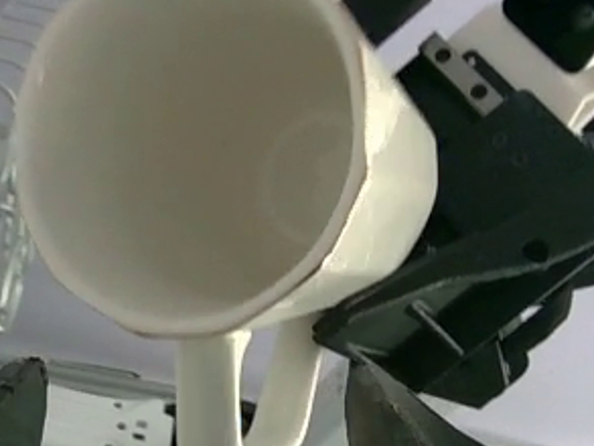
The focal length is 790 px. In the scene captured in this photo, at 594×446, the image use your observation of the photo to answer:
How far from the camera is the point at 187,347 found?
0.17m

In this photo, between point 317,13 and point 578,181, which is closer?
point 317,13

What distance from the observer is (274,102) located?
0.20m

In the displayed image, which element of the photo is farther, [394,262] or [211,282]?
[394,262]

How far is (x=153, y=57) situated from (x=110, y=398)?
0.42 meters

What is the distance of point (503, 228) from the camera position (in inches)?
10.10

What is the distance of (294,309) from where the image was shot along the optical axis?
0.591ft

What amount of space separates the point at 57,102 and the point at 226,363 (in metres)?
0.07

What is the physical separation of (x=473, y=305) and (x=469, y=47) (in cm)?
10.6

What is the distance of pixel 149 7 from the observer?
0.580ft

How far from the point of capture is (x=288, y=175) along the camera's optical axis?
0.22 m

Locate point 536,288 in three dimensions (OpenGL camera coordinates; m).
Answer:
(0.079, -0.022, -0.271)

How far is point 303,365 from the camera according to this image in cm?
21.5

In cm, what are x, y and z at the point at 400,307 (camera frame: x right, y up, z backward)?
(3.0, -2.5, -23.7)

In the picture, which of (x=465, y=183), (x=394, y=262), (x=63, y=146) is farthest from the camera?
(x=465, y=183)

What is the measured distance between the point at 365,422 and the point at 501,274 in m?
0.14

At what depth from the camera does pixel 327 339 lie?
214 millimetres

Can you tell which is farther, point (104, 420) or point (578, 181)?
point (104, 420)

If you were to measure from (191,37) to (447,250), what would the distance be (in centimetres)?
10.6

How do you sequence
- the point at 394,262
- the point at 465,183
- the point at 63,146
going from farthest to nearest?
the point at 465,183 > the point at 394,262 > the point at 63,146

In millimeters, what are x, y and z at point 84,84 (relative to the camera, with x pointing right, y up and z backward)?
(-50, 32, -182)

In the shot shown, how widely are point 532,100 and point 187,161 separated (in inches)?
5.68

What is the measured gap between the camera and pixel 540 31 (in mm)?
310
